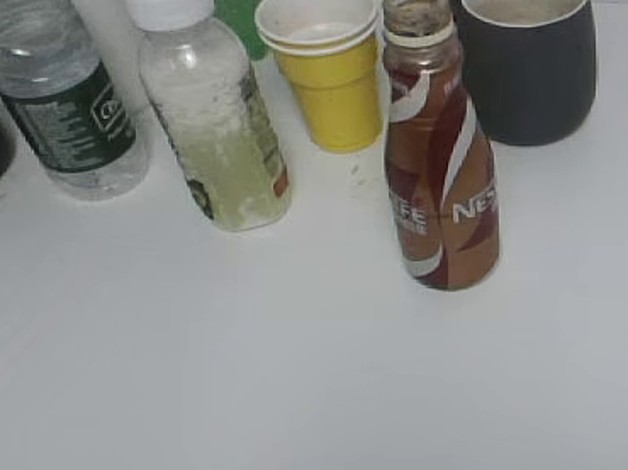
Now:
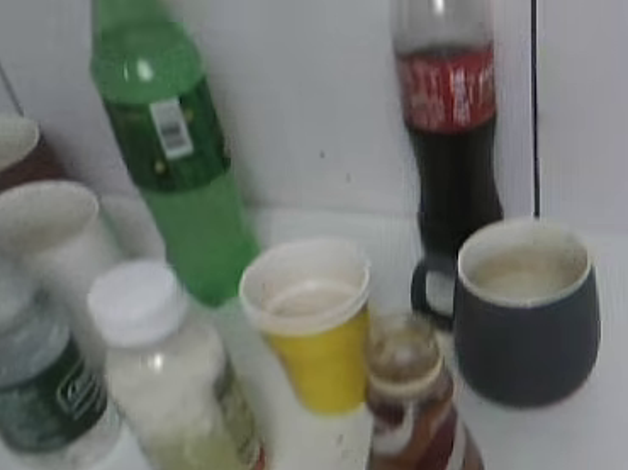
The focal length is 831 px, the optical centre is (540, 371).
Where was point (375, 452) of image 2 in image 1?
[394, 119]
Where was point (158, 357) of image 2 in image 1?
[189, 52]
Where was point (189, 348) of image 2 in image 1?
[217, 44]
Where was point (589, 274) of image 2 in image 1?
[586, 3]
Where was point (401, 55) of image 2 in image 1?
out of view
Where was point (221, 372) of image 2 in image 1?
[246, 76]
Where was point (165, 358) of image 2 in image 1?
[195, 53]
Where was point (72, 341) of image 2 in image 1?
[102, 66]
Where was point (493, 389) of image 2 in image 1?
[496, 125]
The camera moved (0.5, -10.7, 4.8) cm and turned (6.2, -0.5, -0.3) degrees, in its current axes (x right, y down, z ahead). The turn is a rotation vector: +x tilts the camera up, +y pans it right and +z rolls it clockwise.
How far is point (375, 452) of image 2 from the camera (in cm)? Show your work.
In image 1: (394, 119)
Lens distortion: small
With the camera's turn undone = (394, 119) rotated by (-6.2, 0.5, 0.3) degrees = (406, 214)
Parallax in y = 214 - 452 = -238 px
Pixels from centre = 214 - 371 = -157 px
Depth = (focal length * move down - pixels from centre * move ahead) / parallax = (831 * (-10.7) - (-157) * 4.8) / (-238) = (-8891.7 - (-753.6)) / (-238) = -8138.1 / (-238) = 34.2 cm
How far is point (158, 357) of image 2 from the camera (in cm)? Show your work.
In image 1: (189, 52)
Lens distortion: small
With the camera's turn undone = (189, 52) rotated by (-6.2, 0.5, 0.3) degrees = (211, 151)
Parallax in y = 151 - 357 = -206 px
Pixels from centre = 151 - 371 = -220 px
Depth = (focal length * move down - pixels from centre * move ahead) / parallax = (831 * (-10.7) - (-220) * 4.8) / (-206) = (-8891.7 - (-1056)) / (-206) = -7835.7 / (-206) = 38.0 cm
